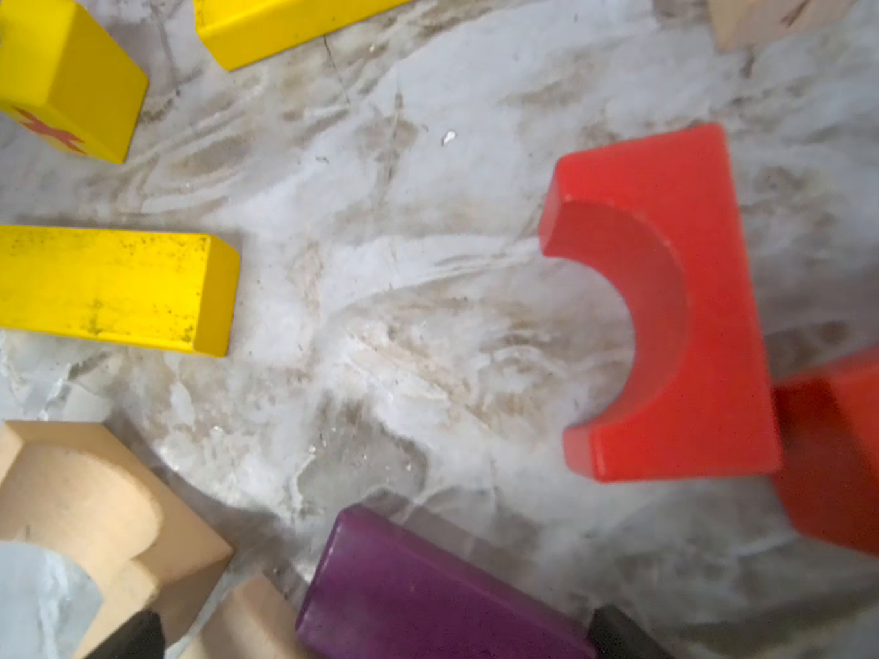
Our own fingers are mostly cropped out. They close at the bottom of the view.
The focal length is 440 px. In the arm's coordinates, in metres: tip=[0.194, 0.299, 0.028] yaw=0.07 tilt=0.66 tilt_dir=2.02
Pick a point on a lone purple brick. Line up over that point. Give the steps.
Lone purple brick: pixel (443, 645)
Going straight down, the gripper lands at: (380, 632)
Gap right in the picture ≈ 0.014 m
Gap up in the picture ≈ -0.001 m
Picture right, in the arm's axes = (cos(yaw), sin(yaw)) = (cos(0.07), sin(0.07)) = (0.998, 0.070)
Picture up, in the arm's axes = (-sin(yaw), cos(yaw)) = (-0.070, 0.998)
Move = gap right × picture right + gap up × picture up = 0.014 × (0.998, 0.070) + (-0.001) × (-0.070, 0.998) = (0.014, 0.000) m
Goal = tip + move = (0.194, 0.299) + (0.014, 0.000) = (0.208, 0.299) m
Distance to move = √(0.014² + 0.000²) = 0.014 m
Lined up before the move (within 0.02 m)? 0.014 < 0.02, so yes
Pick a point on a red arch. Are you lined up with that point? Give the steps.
Red arch: pixel (692, 302)
Going straight down, the gripper lands at: (380, 632)
Gap right in the picture ≈ 0.058 m
Gap up in the picture ≈ 0.060 m
Picture right, in the arm's axes = (cos(yaw), sin(yaw)) = (cos(0.07), sin(0.07)) = (0.998, 0.070)
Picture up, in the arm's axes = (-sin(yaw), cos(yaw)) = (-0.070, 0.998)
Move = gap right × picture right + gap up × picture up = 0.058 × (0.998, 0.070) + 0.060 × (-0.070, 0.998) = (0.054, 0.064) m
Goal = tip + move = (0.194, 0.299) + (0.054, 0.064) = (0.248, 0.363) m
Distance to move = √(0.054² + 0.064²) = 0.084 m
Lined up (within 0.02 m)? 0.084 ≥ 0.02, so no
